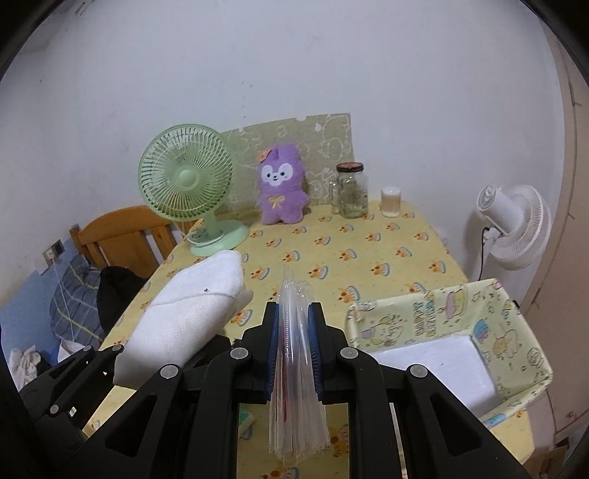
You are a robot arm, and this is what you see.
- the purple plush toy at 281,170 physical width: 4.7 in
- camera-to-purple plush toy at 281,170 distance: 22.8 in
